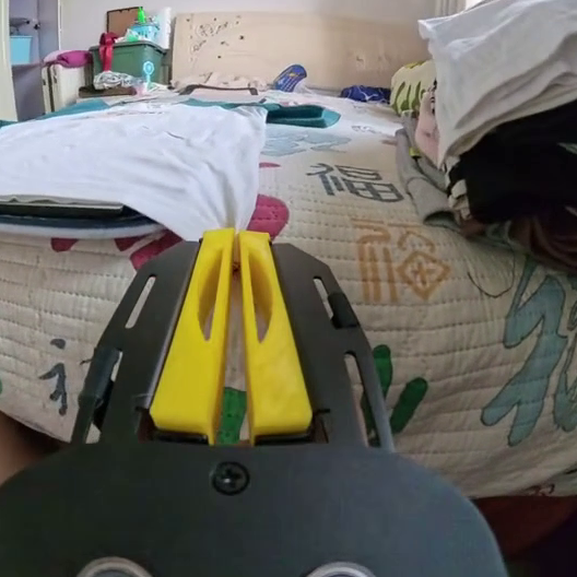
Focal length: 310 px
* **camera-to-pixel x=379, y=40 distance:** 2.4 meters.
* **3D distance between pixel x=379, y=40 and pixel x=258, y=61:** 1.3 meters.
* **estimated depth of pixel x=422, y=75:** 1.3 meters.
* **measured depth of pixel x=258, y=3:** 2.2 meters.
